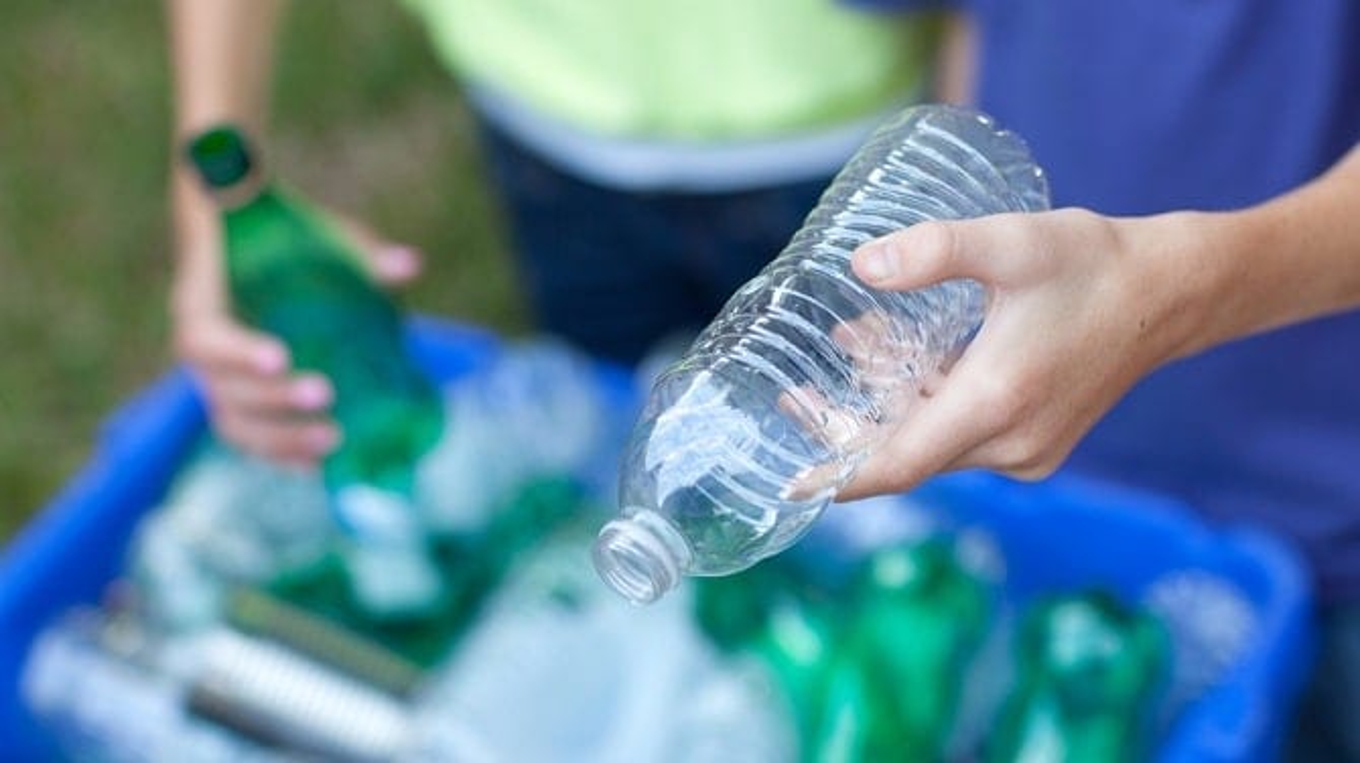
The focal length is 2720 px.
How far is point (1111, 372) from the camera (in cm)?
84.4
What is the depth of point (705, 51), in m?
1.229
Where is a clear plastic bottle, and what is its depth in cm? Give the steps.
Pixel: (806, 362)
Edge pixels: (624, 593), (993, 122)
Apparent size = √((993 - 624)² + (593 - 122)²) = 598 px
True size ≈ 19.0 cm
Depth = focal length × true size / apparent size = 2720 × 19.0 / 598 = 86.4 cm
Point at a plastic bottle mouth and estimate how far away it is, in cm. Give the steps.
Pixel: (640, 557)
Edge pixels: (595, 542), (681, 569)
Apparent size = √((681 - 595)² + (569 - 542)²) = 90 px
True size ≈ 2.8 cm
Depth = focal length × true size / apparent size = 2720 × 2.8 / 90 = 84.6 cm
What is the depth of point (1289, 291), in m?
0.878
